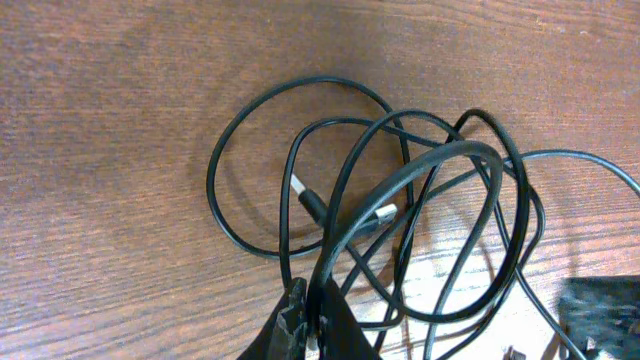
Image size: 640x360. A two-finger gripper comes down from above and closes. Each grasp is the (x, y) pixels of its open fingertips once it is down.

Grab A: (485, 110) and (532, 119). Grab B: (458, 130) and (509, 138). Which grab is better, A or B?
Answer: B

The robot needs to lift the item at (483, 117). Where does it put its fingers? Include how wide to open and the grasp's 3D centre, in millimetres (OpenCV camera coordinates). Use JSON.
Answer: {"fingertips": [[464, 90], [504, 157]], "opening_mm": 51, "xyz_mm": [101, -34, 198]}

